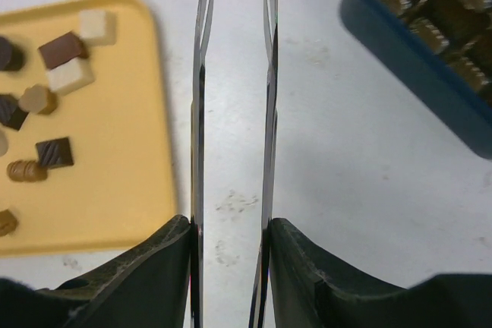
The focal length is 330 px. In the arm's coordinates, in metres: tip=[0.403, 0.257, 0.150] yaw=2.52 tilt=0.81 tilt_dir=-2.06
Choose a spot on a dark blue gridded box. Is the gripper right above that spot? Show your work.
Dark blue gridded box: at (380, 30)
Going straight down, the gripper lands at: (254, 192)
Error right in the image ≈ 0.090 m
Error up in the image ≈ 0.117 m
Image right, in the arm's axes = (cos(yaw), sin(yaw)) = (cos(2.52), sin(2.52)) = (-0.813, 0.582)
Image up, in the arm's axes = (-sin(yaw), cos(yaw)) = (-0.582, -0.813)
Move = error right × image right + error up × image up = 0.090 × (-0.813, 0.582) + 0.117 × (-0.582, -0.813) = (-0.141, -0.043) m
Target = tip + move = (0.403, 0.257) + (-0.141, -0.043) = (0.262, 0.214) m
Length of the move = √((-0.141)² + (-0.043)²) = 0.147 m
Lined up (within 0.02 m)? 0.147 ≥ 0.02, so no
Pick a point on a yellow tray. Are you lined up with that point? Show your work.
Yellow tray: at (102, 203)
Going straight down, the gripper lands at: (254, 192)
Error right in the image ≈ -0.140 m
Error up in the image ≈ -0.012 m
Image right, in the arm's axes = (cos(yaw), sin(yaw)) = (cos(2.52), sin(2.52)) = (-0.813, 0.582)
Image up, in the arm's axes = (-sin(yaw), cos(yaw)) = (-0.582, -0.813)
Move = error right × image right + error up × image up = -0.140 × (-0.813, 0.582) + (-0.012) × (-0.582, -0.813) = (0.121, -0.072) m
Target = tip + move = (0.403, 0.257) + (0.121, -0.072) = (0.524, 0.185) m
Length of the move = √(0.121² + (-0.072)²) = 0.141 m
Lined up (within 0.02 m)? 0.141 ≥ 0.02, so no
